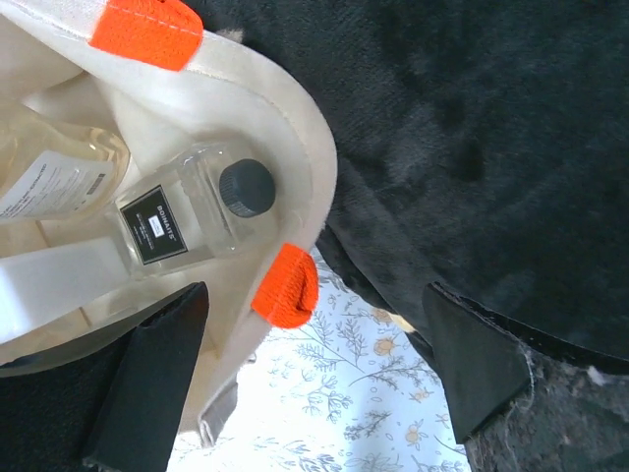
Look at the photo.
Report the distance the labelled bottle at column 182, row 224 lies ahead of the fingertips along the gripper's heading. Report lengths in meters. 0.094 meters.
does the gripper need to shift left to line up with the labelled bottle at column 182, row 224 Yes.
